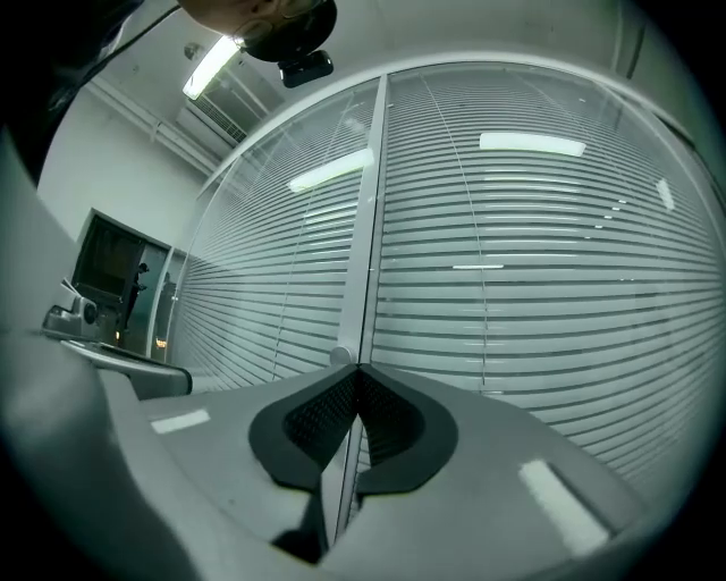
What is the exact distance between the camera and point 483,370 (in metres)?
0.165

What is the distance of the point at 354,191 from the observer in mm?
335

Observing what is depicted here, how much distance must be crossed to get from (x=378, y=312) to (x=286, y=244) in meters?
0.283

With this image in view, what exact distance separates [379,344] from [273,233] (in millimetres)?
394

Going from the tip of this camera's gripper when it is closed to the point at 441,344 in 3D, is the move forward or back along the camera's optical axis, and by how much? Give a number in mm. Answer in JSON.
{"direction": "forward", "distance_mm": 89}

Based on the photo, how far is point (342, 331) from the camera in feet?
0.757

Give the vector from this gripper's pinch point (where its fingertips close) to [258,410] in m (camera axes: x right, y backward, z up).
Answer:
(-0.033, 0.057, 0.006)

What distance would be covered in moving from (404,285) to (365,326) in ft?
0.258

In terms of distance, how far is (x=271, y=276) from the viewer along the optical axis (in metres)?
0.373

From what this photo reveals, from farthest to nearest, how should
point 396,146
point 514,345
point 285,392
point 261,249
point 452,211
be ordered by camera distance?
1. point 261,249
2. point 396,146
3. point 452,211
4. point 514,345
5. point 285,392

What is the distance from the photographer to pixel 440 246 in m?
0.228

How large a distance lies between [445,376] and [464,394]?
14.6cm

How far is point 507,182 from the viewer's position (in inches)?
7.96

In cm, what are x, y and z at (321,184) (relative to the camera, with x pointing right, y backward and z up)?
(-10.7, -39.2, 25.9)

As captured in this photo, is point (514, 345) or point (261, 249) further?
point (261, 249)

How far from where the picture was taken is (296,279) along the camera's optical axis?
335 mm

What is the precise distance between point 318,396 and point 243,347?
407mm

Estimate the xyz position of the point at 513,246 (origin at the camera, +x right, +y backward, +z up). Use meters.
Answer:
(0.200, -0.183, 0.053)

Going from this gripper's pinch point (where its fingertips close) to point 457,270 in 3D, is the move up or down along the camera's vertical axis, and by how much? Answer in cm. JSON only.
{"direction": "up", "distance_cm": 7.4}

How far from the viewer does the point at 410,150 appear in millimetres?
301

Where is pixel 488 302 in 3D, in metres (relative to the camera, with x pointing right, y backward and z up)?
(0.154, -0.184, -0.020)

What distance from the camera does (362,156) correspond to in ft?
1.182

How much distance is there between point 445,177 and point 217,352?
70.4cm

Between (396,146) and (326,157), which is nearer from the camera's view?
(396,146)

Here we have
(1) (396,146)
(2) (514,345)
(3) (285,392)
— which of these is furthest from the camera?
(1) (396,146)

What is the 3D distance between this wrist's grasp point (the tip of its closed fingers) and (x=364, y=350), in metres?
0.124
